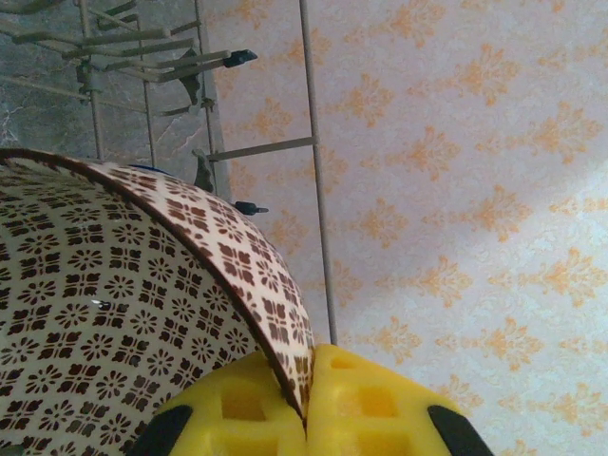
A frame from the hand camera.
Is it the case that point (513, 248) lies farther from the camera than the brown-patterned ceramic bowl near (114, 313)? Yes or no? Yes
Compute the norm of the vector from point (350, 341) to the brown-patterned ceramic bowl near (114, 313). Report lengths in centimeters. 39 centimeters
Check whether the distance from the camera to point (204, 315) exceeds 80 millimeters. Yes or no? Yes
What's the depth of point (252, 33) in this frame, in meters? 0.46 meters
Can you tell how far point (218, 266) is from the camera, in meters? 0.06 meters
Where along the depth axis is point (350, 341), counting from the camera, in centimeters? 47 centimeters
